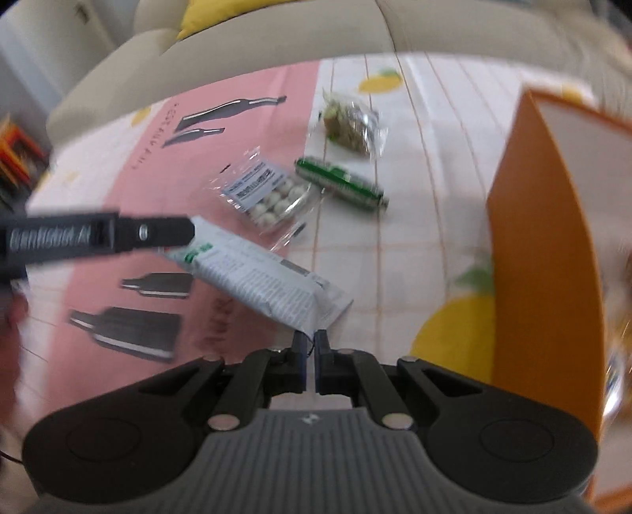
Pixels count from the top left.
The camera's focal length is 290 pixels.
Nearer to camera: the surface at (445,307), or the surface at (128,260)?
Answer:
surface at (445,307)
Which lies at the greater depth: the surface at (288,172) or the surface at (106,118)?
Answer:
surface at (106,118)
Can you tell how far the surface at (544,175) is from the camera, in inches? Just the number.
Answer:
4.3
